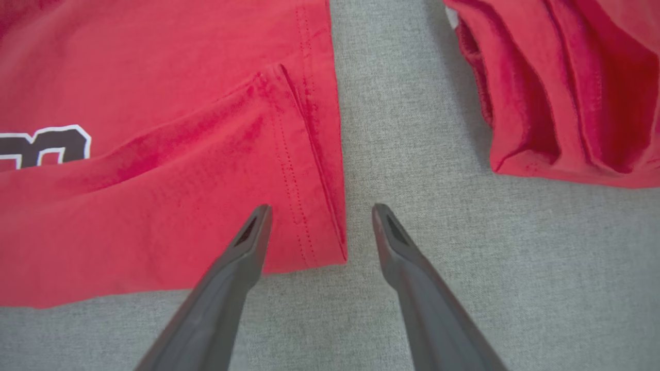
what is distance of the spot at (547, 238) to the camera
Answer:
Around 12 cm.
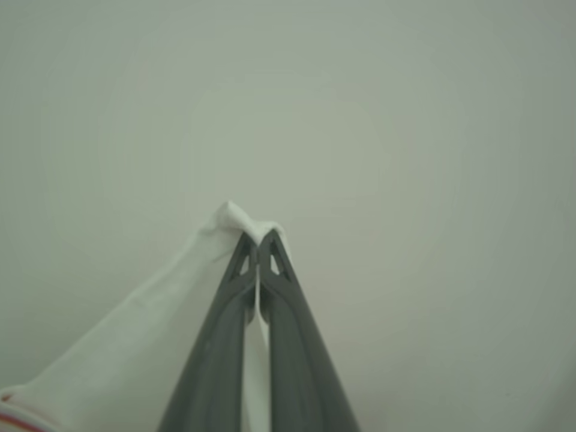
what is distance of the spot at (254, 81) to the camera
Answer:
Around 24 cm.
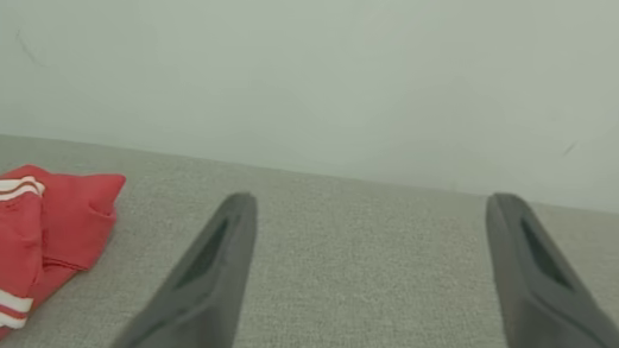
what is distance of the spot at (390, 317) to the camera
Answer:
Around 30 cm.
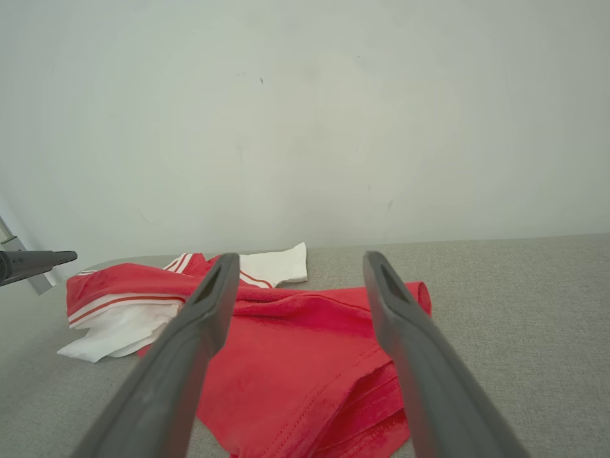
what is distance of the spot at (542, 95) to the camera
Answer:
Around 40 cm.
